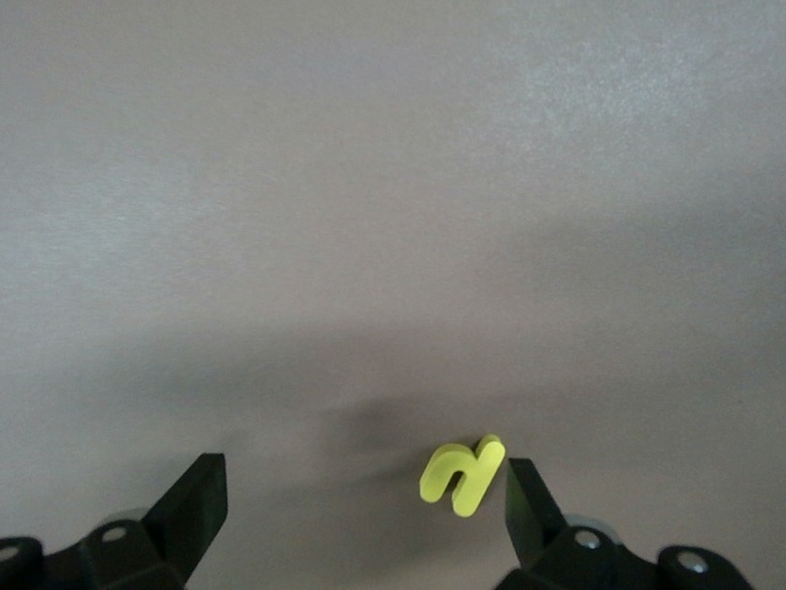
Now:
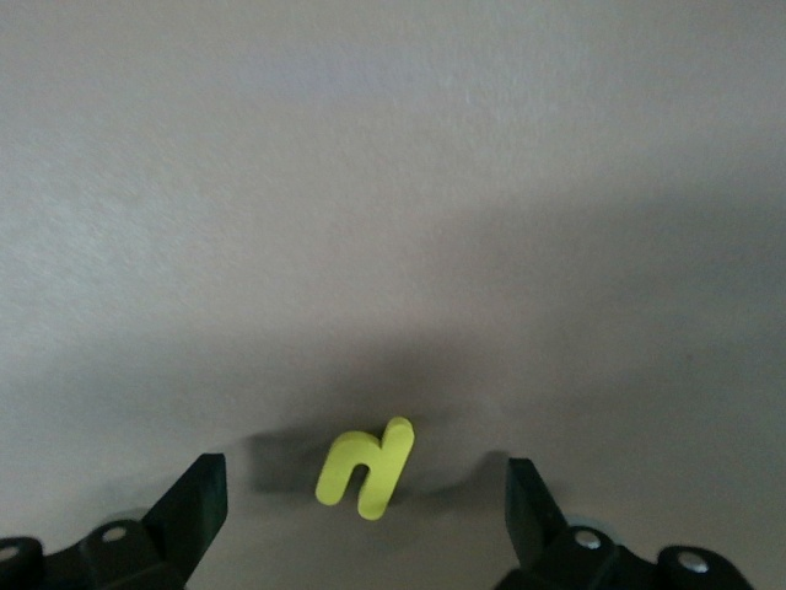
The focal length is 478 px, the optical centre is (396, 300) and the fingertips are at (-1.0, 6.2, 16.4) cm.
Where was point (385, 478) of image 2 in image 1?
[478, 484]
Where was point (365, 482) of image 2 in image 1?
[460, 485]
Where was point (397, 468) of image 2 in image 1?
[489, 476]
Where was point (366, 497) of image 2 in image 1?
[461, 497]
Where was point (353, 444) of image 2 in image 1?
[453, 455]
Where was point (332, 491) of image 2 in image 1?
[433, 491]
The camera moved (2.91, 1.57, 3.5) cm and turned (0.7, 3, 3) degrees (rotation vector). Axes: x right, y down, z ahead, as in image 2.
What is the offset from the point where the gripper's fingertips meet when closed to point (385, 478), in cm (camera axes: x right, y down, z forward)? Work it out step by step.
Same point in image 1: (478, 484)
Lens distortion: small
Corrected for the turn = (478, 484) rotated by (-0.7, -3, -3) degrees = (462, 485)
Parallax in x = 462 - 385 = 77 px
Pixels from centre = 462 - 396 = 66 px
Depth = (focal length * move right - pixels from centre * move ahead) / parallax = (478 * 2.91 - 66 * 3.5) / 77 = (1390.98 - 231) / 77 = 1159.98 / 77 = 15.1 cm
Right of the camera = (x - centre x) * depth / focal length = (385 - 396) * 15.1 / 478 = -0.3 cm
Down from the camera = (y - centre y) * depth / focal length = (478 - 300) * 15.1 / 478 = 5.6 cm
From the fingertips = (right, down, depth) - fingertips = (-0.3, 5.6, 15.1) - (-1.0, 6.2, 16.4) = (0.7, -0.6, -1.3) cm
Would the fingertips close on that exact spot? yes
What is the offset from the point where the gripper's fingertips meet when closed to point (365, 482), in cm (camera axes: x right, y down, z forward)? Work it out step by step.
Same point in image 1: (460, 485)
Lens distortion: small
Corrected for the turn = (460, 485) rotated by (-0.7, -3, -3) degrees = (445, 488)
Parallax in x = 445 - 365 = 80 px
Pixels from centre = 445 - 396 = 49 px
Depth = (focal length * move right - pixels from centre * move ahead) / parallax = (478 * 2.91 - 49 * 3.5) / 80 = (1390.98 - 171.5) / 80 = 1219.48 / 80 = 15.2 cm
Right of the camera = (x - centre x) * depth / focal length = (365 - 396) * 15.2 / 478 = -1.0 cm
Down from the camera = (y - centre y) * depth / focal length = (482 - 300) * 15.2 / 478 = 5.8 cm
From the fingertips = (right, down, depth) - fingertips = (-1.0, 5.8, 15.2) - (-1.0, 6.2, 16.4) = (0.0, -0.4, -1.2) cm
Would the fingertips close on that exact spot? yes
